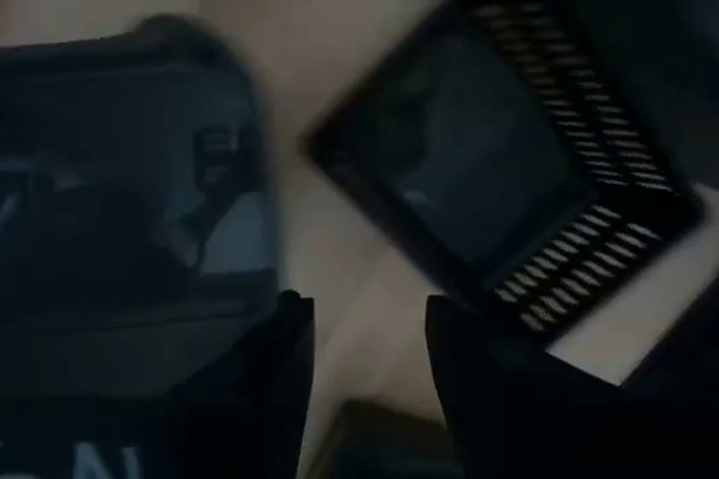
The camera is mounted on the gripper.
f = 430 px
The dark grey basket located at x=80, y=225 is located 177 mm from the end effector's fingertips.
